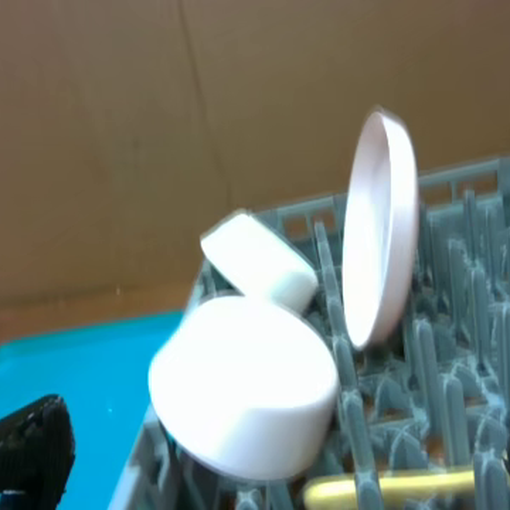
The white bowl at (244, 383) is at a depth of two hundred forty-one millimetres.
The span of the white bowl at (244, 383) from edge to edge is one hundred six millimetres.
